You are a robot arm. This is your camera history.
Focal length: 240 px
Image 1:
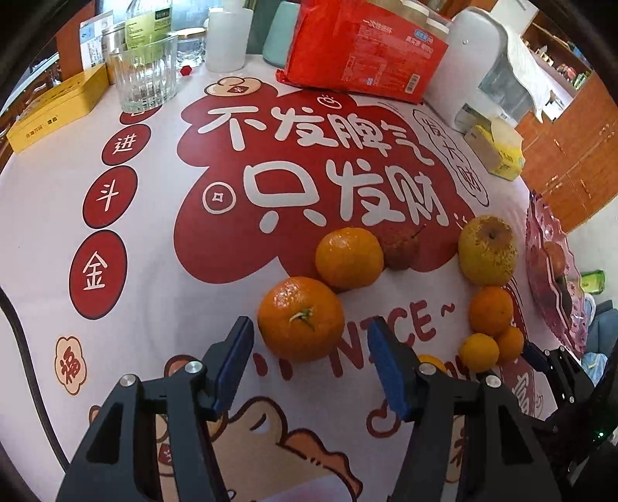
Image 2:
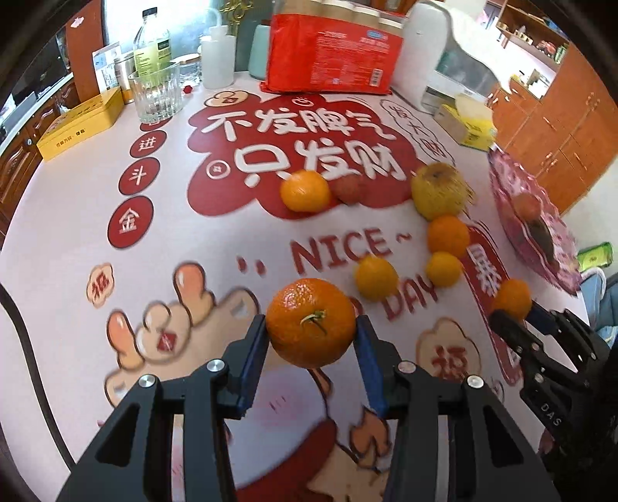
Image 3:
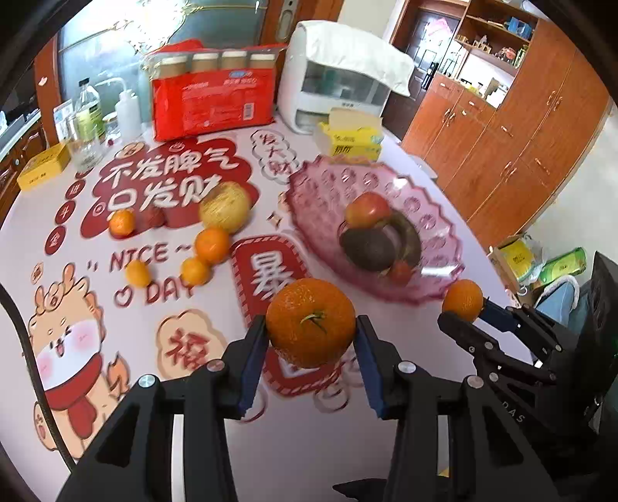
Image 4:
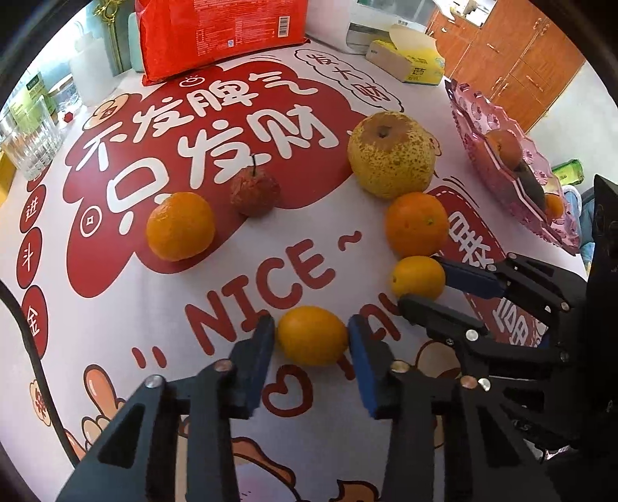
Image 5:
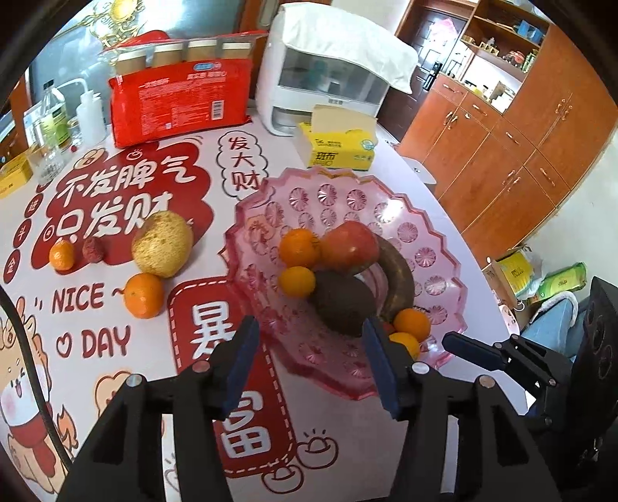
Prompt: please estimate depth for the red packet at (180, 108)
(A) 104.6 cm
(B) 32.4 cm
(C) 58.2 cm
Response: B

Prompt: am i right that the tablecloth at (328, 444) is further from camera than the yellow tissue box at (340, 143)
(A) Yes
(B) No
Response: B

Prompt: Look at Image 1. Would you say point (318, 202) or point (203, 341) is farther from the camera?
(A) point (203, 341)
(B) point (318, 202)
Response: B

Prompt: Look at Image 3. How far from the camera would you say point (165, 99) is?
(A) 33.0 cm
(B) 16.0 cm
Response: A

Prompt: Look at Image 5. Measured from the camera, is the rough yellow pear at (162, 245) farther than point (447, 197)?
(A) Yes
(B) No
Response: B

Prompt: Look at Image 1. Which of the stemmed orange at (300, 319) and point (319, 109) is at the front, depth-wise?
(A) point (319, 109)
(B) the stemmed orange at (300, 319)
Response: B

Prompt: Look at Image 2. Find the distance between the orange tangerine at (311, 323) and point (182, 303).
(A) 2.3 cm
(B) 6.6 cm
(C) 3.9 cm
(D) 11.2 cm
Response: D

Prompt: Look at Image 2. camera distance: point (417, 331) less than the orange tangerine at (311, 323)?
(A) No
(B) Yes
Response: A

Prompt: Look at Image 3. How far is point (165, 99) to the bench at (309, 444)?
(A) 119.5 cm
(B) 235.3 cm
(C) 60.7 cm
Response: C

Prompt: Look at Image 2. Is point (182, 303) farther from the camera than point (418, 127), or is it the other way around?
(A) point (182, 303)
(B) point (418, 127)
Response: B

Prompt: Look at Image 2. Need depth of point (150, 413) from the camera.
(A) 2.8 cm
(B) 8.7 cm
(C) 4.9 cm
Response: C

